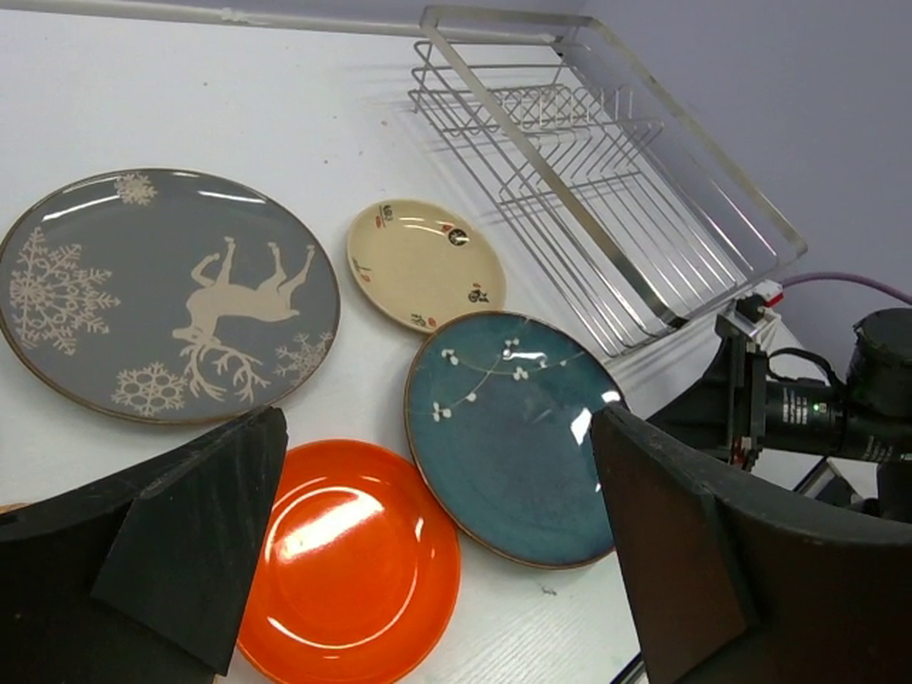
By how much, and which way, is the cream plate at x=422, y=264 off to the side of the gripper, in cm? Number only. Count left as positive.
=> +3
From the TCP, which is closer: the teal plate at x=505, y=392 or the orange-red plate at x=356, y=583?
=> orange-red plate
Quick check: fingertips to the cream plate at x=422, y=264, along the approach axis, how far, in cm? Number only.
=> 30
